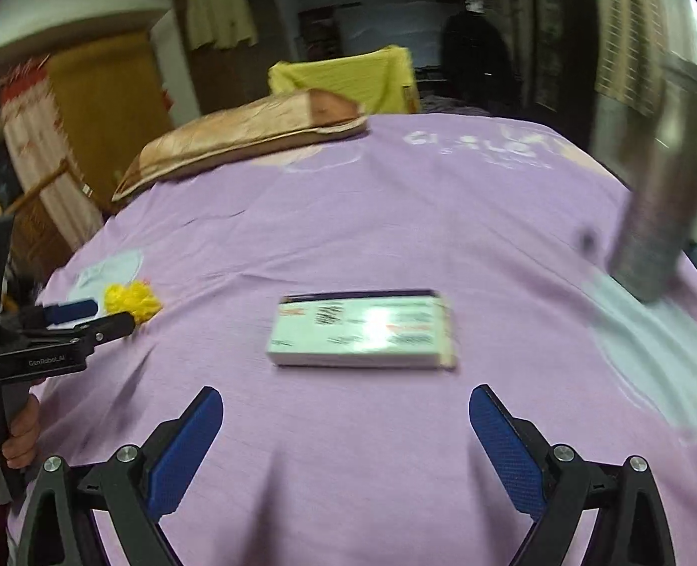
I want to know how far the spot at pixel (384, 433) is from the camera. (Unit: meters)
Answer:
0.144 m
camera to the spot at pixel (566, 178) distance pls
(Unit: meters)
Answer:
0.348 m
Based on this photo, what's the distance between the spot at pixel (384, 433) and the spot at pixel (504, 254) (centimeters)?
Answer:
17.6 cm
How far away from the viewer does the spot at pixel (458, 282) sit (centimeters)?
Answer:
21.9 cm
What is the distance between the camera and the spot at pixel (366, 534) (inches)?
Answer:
4.1 in
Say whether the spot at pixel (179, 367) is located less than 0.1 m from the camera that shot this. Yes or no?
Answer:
no
